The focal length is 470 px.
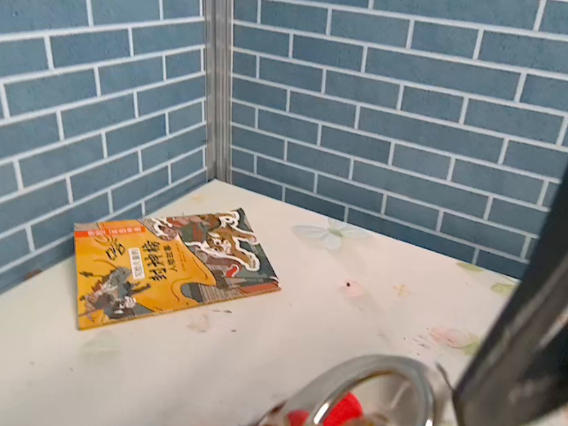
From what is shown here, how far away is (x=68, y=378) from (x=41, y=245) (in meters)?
0.23

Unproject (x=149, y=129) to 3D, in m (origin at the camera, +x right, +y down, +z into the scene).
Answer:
(-0.207, -0.121, 0.739)

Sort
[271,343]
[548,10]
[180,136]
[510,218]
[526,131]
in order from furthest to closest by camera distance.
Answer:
1. [180,136]
2. [510,218]
3. [526,131]
4. [548,10]
5. [271,343]

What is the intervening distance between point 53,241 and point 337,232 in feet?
1.29

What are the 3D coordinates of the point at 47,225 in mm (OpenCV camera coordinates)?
(-302, 14, 620)

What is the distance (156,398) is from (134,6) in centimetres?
48.0

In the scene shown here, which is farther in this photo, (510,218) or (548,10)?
(510,218)

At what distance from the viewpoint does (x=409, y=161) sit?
70.3 centimetres

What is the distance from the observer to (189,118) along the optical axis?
817mm

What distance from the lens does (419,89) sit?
0.66 meters

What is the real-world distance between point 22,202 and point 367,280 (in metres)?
0.43

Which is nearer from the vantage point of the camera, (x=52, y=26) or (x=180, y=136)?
(x=52, y=26)

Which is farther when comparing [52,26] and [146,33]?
[146,33]

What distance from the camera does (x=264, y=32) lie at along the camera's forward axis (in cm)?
75.2

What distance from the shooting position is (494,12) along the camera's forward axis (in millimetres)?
575

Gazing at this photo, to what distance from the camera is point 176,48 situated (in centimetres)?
74.0

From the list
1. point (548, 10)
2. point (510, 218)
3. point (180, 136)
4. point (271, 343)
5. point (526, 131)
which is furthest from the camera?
point (180, 136)

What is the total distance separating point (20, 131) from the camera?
558mm

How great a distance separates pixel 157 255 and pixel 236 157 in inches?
12.24

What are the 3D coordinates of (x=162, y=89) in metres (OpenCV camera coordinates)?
(-0.189, -0.180, 0.742)

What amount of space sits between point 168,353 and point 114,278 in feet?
0.42

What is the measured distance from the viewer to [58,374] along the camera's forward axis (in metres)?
0.46

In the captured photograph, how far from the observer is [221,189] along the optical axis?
817mm
